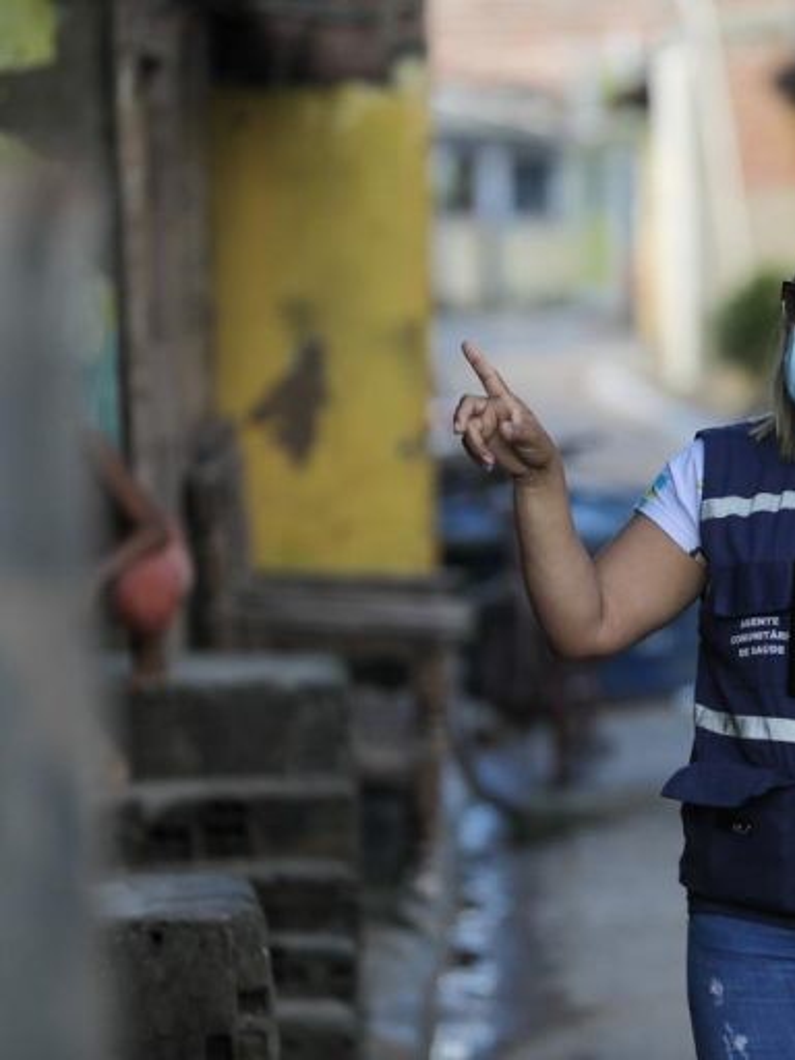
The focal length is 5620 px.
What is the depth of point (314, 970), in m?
13.266
